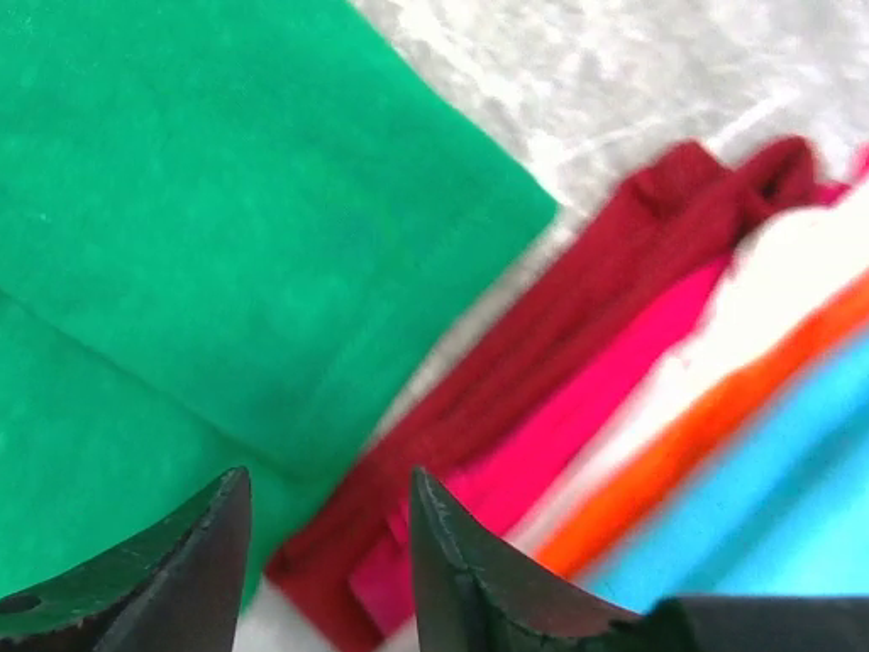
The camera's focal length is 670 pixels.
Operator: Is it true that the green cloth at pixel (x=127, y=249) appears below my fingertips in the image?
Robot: no
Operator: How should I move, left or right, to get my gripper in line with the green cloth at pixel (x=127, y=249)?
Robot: left
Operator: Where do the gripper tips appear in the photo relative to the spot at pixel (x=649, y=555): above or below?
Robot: above
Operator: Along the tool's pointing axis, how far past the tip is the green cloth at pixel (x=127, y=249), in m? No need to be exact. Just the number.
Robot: 0.05
